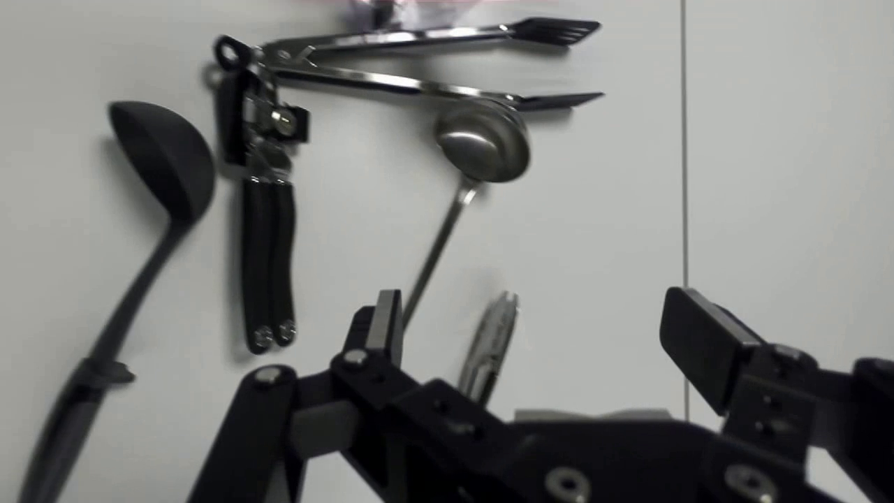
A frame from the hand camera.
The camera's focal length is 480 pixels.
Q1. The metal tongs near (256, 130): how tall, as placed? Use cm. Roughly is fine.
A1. 4 cm.

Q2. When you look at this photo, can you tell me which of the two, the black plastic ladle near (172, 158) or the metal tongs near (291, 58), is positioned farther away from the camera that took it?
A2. The metal tongs.

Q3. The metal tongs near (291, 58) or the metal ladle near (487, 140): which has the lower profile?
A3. The metal tongs.

